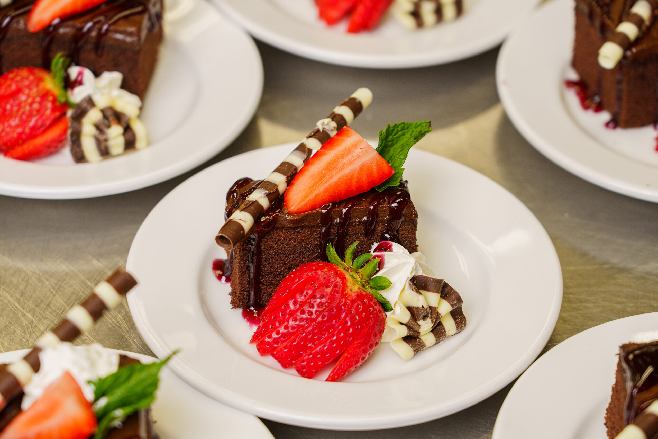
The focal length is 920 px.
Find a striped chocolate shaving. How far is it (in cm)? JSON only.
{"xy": [289, 170], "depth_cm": 38.6}
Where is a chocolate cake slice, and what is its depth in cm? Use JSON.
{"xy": [312, 235], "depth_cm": 38.9}
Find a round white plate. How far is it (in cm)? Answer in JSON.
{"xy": [383, 384], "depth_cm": 35.1}
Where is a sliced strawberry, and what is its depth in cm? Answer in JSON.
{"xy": [336, 172], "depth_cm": 38.3}
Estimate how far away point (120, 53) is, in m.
0.498
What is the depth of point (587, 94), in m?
0.509
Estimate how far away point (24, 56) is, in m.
0.500
